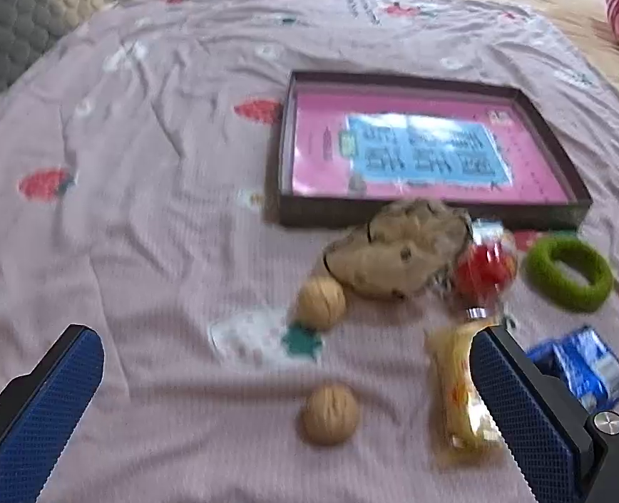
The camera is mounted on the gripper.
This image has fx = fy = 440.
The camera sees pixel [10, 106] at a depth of 18 in.
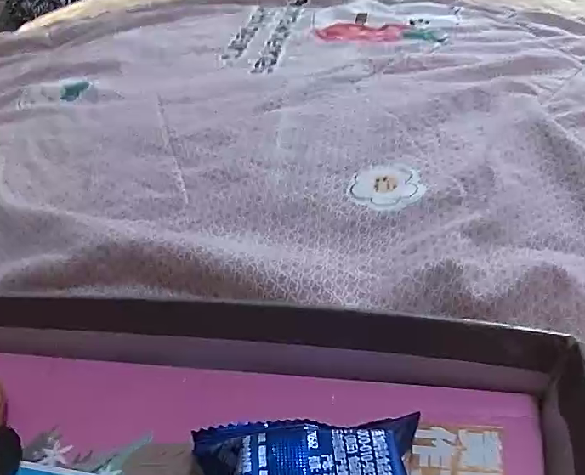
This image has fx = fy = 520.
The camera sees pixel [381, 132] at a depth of 11 in.
